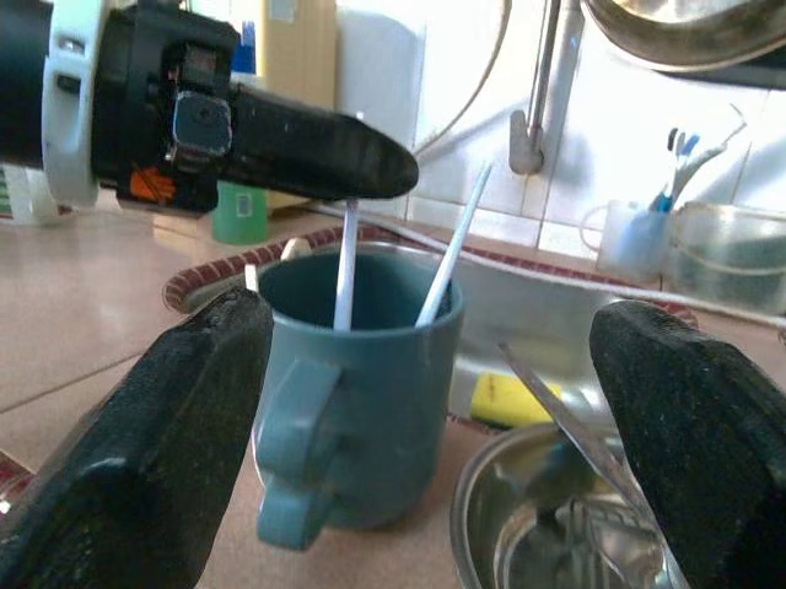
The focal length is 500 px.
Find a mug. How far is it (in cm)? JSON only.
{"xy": [356, 404], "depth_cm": 15.3}
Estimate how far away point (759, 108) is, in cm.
49.7
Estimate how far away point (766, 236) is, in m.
0.438
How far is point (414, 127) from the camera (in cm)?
67.6
